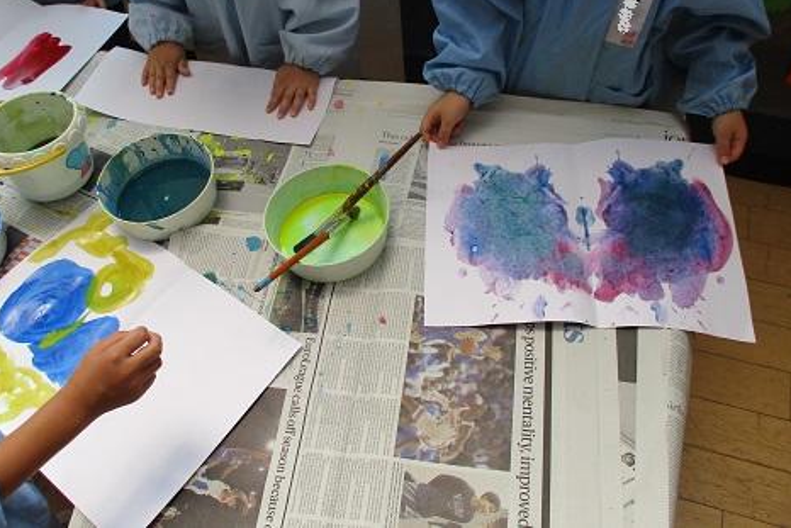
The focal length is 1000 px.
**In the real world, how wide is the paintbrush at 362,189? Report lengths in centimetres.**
1.1 cm, roughly.

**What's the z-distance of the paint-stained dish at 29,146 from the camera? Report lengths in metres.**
I'd estimate 1.253 m.

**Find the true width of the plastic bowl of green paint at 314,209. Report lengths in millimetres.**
Just about 141 mm.

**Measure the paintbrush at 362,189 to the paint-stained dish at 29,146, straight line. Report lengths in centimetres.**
Estimated: 44.4 cm.

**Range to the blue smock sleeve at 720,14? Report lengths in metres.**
I'd estimate 1.155 m.

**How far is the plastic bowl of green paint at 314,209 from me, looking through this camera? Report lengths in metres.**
Looks like 1.162 m.

